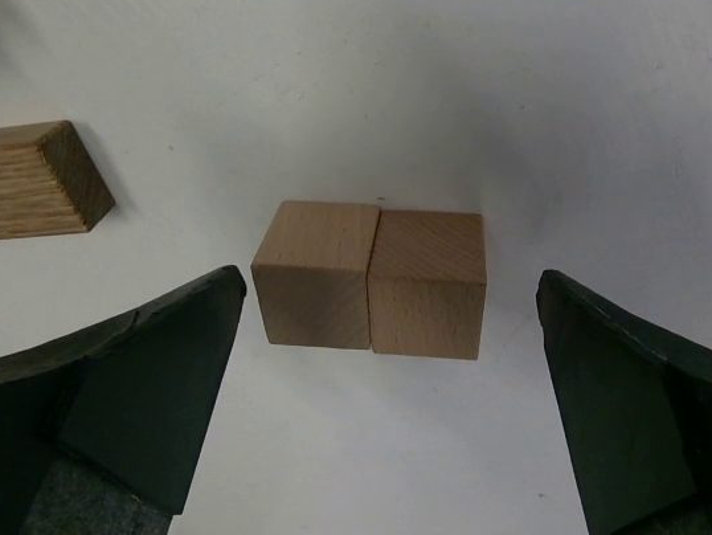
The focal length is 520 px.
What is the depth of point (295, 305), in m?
0.137
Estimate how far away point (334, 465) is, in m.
0.240
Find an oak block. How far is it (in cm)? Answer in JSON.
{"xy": [311, 260], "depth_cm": 13.2}
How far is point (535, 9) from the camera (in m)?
0.117
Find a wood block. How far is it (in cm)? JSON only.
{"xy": [39, 184], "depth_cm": 14.1}
